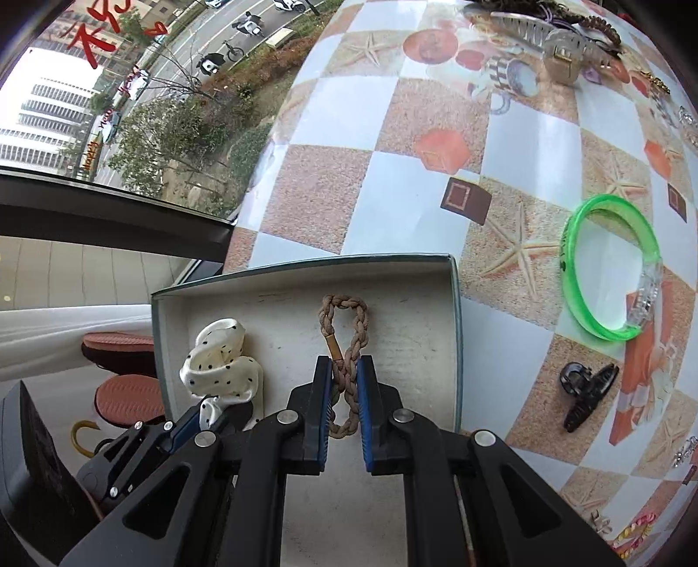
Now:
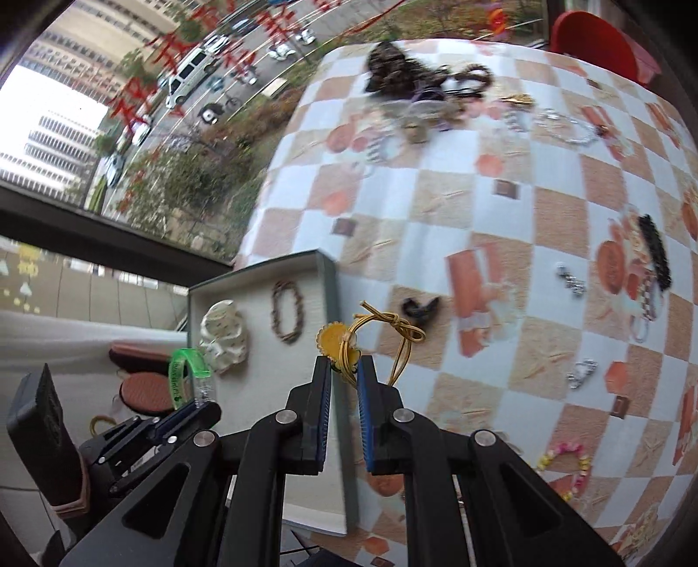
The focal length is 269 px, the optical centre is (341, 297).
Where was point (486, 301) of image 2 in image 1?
[652, 370]
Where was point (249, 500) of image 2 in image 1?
on the gripper
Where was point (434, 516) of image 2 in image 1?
on the gripper
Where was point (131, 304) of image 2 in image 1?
[125, 262]
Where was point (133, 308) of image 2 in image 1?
[128, 266]
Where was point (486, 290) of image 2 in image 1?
[655, 354]
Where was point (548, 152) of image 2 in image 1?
out of view
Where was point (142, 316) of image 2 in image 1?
[137, 274]
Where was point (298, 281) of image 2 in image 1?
[367, 301]
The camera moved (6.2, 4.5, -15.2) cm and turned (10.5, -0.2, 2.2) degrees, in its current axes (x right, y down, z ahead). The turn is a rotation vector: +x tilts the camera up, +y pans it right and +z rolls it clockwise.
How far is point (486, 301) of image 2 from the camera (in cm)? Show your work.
Match in image 1: (652, 370)
Lens distortion: too large to triangulate
Depth by eye: about 21.1 cm
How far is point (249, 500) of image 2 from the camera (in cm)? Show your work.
Match in image 1: it moves with the camera, so can't triangulate
Depth by eye: about 4.4 cm
